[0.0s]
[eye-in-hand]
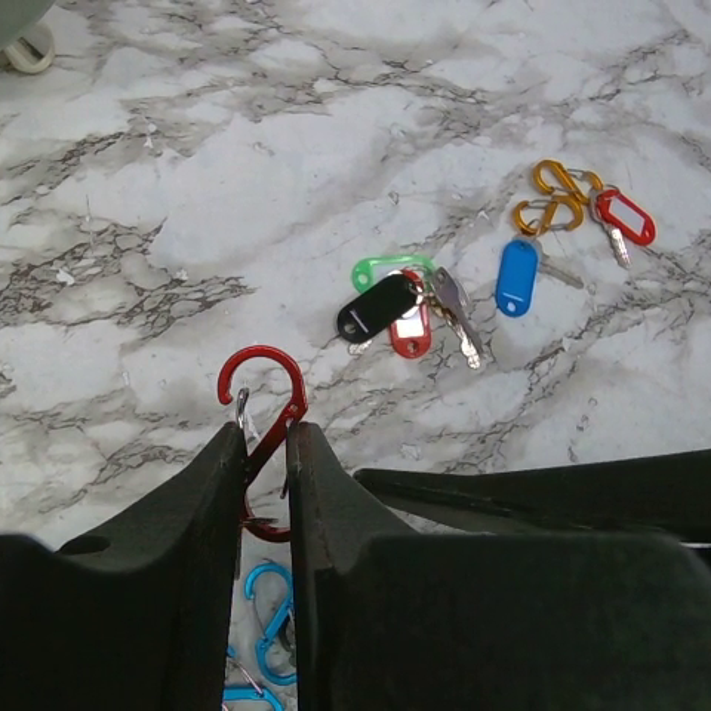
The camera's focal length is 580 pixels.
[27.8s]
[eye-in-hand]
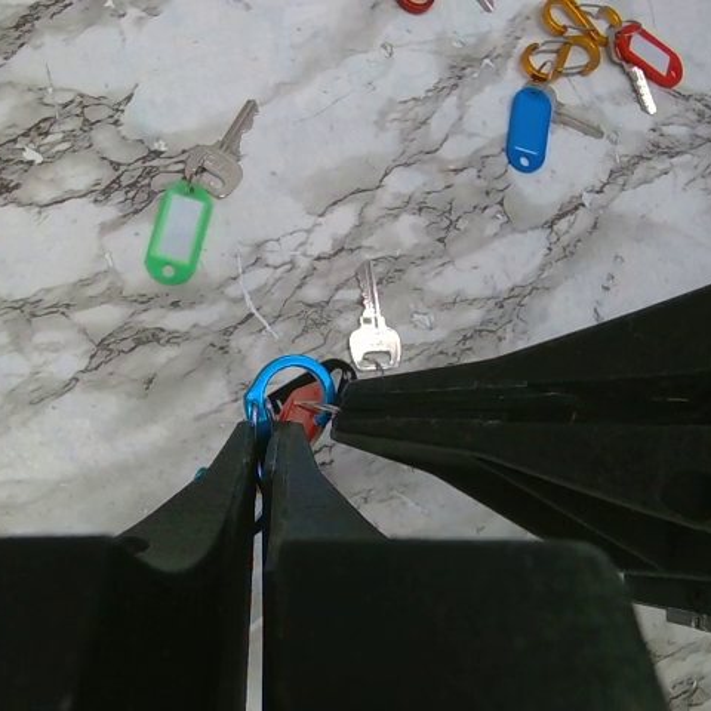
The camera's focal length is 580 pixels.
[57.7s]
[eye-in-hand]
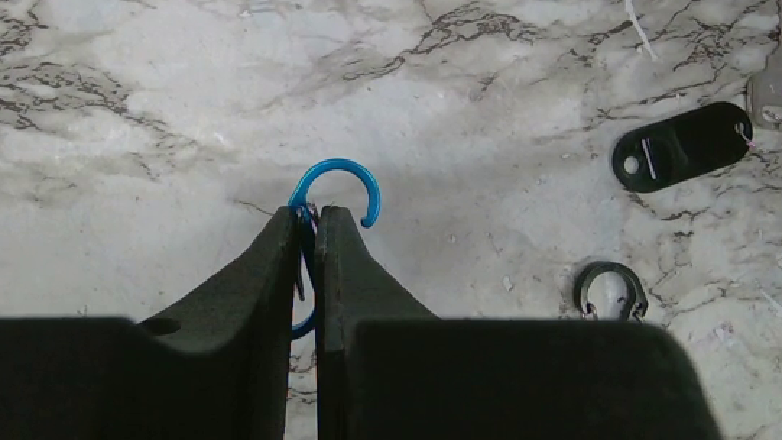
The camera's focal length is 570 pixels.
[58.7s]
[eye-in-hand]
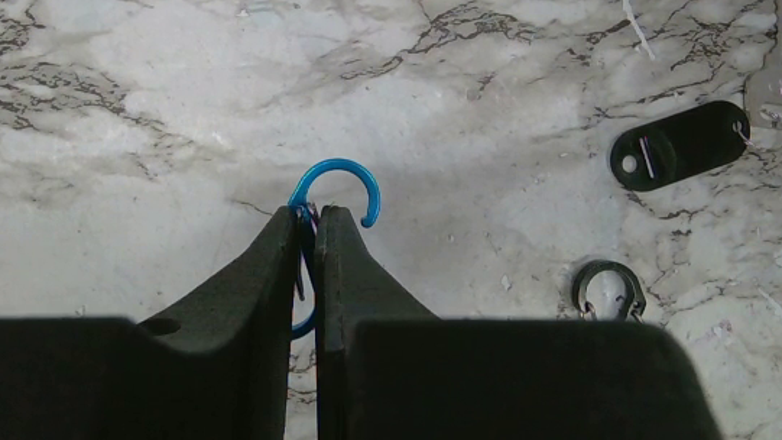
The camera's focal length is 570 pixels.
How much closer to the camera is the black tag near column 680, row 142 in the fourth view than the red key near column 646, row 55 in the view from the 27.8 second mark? 14.3 centimeters
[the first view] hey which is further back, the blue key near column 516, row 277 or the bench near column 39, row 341 the blue key
